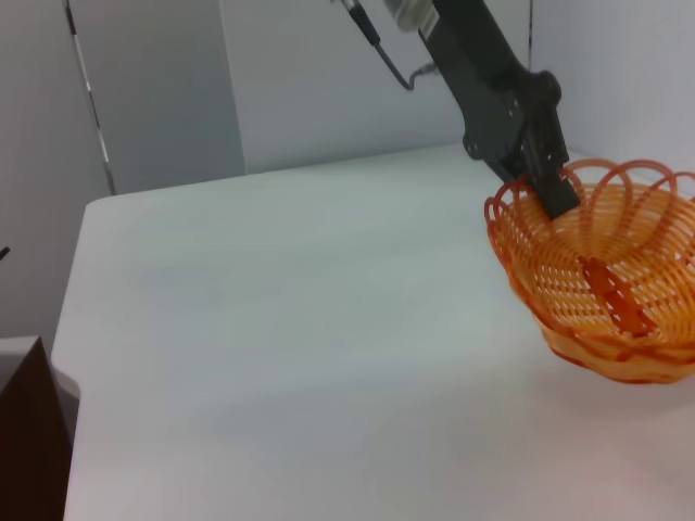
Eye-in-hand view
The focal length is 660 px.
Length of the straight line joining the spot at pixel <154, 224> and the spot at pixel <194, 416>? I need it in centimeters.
36.9
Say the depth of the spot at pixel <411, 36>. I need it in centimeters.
83.6
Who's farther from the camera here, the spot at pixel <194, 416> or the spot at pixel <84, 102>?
spot at pixel <84, 102>
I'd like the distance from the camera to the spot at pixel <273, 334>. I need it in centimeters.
46.4
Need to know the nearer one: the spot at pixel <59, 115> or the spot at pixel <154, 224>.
spot at pixel <154, 224>
